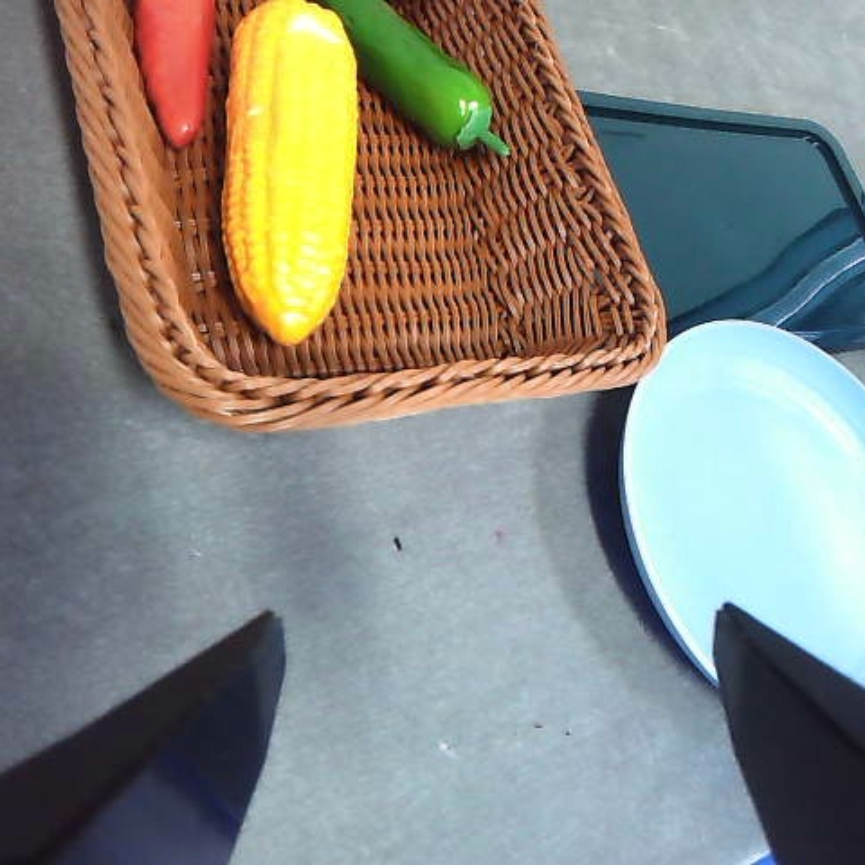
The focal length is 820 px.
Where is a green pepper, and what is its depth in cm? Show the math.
Pixel: (418, 74)
Edges: (393, 105), (439, 47)
Size in the image = √((439 - 393)² + (105 - 47)²) = 74 px
Real size ≈ 3.1 cm
Depth = focal length × real size / size in the image = 820 × 3.1 / 74 = 34.4 cm
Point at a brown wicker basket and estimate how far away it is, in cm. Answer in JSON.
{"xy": [400, 386], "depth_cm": 25.7}
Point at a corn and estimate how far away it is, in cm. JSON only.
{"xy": [292, 163], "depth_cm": 27.9}
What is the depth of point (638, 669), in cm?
33.4
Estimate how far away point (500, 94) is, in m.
0.369
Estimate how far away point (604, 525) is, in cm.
35.4
